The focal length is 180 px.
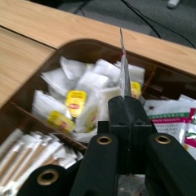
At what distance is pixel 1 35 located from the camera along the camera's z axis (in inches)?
14.47

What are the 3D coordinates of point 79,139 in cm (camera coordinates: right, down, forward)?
(-1.8, 4.1, 18.0)

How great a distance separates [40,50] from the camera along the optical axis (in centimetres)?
33.0

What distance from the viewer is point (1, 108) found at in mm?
200

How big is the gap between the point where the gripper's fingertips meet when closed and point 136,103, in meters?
0.010

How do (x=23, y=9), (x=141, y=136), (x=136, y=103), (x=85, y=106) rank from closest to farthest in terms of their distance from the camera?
(x=141, y=136), (x=136, y=103), (x=85, y=106), (x=23, y=9)

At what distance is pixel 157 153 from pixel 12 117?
193mm

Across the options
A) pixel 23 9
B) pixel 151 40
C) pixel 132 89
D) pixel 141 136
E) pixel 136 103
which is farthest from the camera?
pixel 23 9

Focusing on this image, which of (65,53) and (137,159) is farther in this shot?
(65,53)

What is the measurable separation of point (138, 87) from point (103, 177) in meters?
0.187

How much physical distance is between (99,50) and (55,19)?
7.42 inches

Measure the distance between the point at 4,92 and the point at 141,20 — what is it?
122.2cm

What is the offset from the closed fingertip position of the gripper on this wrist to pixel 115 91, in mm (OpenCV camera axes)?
(5, -14, 95)

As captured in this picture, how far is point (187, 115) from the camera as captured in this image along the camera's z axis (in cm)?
18.1

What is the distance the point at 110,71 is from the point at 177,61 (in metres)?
0.128

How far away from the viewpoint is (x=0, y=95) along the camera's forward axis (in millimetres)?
289

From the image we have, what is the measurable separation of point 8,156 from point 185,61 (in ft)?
0.921

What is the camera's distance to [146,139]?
78mm

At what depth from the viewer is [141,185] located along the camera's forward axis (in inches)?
5.81

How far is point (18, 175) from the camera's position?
0.185 metres

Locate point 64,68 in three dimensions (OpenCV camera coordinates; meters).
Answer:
(-0.045, -0.040, 0.240)

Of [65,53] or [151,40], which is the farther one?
[151,40]

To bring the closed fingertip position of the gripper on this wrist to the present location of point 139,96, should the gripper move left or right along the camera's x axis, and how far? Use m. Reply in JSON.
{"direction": "right", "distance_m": 0.039}

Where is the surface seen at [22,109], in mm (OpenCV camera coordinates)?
(-85, 13, 207)

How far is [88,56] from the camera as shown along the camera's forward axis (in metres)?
0.255

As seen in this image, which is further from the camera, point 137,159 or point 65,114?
point 65,114

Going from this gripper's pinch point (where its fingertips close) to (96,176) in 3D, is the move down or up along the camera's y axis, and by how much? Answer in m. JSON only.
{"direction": "down", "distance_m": 0.017}
